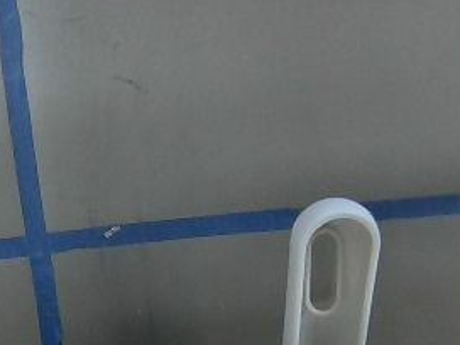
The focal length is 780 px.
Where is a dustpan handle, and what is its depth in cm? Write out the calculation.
Position in the image: (335, 232)
Opposite edges: (285, 334), (364, 340)
Size in the image = √((364 - 285)² + (340 - 334)²) = 79 px
Actual size ≈ 3.9 cm
Depth = focal length × actual size / size in the image = 780 × 3.9 / 79 = 38.5 cm
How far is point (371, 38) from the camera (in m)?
0.355
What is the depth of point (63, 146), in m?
0.358
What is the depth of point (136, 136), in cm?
35.9
